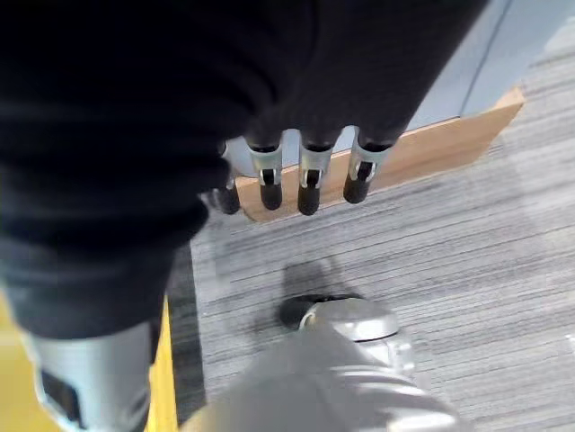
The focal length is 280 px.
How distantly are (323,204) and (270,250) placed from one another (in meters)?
0.158

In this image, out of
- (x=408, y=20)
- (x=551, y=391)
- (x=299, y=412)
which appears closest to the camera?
(x=408, y=20)

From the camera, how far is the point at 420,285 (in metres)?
0.572

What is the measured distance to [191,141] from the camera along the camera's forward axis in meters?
0.062

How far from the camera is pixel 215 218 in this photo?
2.226 ft

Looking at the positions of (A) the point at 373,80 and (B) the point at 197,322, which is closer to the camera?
(A) the point at 373,80

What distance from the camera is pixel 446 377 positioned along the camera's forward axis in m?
0.518

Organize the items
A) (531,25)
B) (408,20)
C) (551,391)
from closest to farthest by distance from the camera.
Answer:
(408,20)
(531,25)
(551,391)

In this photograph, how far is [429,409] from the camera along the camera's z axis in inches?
5.69

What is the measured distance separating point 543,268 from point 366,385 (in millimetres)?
606

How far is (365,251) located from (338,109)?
0.536 metres

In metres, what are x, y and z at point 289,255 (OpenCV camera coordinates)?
(0.034, 0.055, 0.611)

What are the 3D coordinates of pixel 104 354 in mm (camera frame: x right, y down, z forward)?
(-37, 28, 63)

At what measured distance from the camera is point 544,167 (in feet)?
1.904

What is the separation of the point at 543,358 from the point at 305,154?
2.074ft

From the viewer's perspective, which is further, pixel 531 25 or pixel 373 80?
pixel 531 25

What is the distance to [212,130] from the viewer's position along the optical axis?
6.4 centimetres

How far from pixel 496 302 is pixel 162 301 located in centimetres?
65.1

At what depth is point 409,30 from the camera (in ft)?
0.212

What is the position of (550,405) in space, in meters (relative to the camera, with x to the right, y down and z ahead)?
(0.470, 0.299, 0.470)

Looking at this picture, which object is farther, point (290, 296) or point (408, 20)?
point (290, 296)

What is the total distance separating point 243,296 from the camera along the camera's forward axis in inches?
23.79

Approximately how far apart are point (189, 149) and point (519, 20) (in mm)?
410
